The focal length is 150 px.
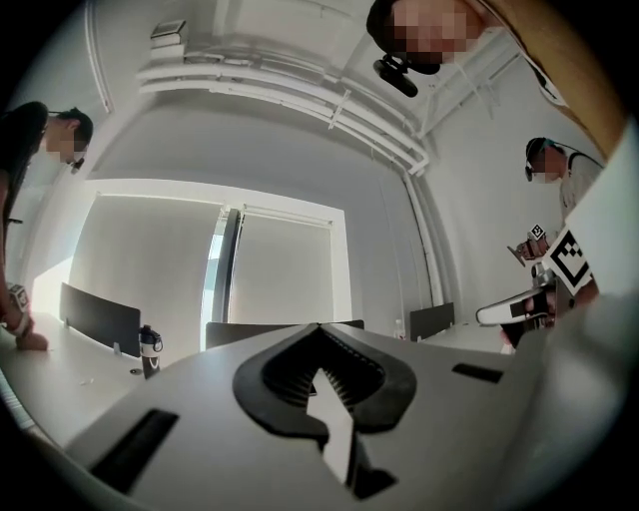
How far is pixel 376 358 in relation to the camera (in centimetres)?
6.2

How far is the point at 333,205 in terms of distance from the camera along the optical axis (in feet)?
3.55

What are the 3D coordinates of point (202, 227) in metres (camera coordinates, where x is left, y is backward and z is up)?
(0.732, -0.803, 0.171)

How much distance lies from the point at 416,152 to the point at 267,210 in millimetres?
2143

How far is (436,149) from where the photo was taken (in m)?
1.70

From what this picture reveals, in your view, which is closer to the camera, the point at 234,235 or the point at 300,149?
the point at 234,235

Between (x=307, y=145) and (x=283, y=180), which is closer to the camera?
(x=283, y=180)

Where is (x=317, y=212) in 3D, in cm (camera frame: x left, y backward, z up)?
(1.2, -111.4, 32.0)

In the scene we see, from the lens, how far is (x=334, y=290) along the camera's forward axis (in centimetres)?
107.5

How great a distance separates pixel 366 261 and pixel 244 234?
88.5 cm

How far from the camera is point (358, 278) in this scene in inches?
38.30

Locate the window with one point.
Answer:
[227, 290]

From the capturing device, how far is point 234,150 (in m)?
0.89

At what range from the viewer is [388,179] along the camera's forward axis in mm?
1633

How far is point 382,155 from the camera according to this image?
65.66 inches

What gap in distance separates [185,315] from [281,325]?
0.56 metres

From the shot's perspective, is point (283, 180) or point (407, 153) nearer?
point (283, 180)

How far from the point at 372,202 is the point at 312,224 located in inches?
25.05
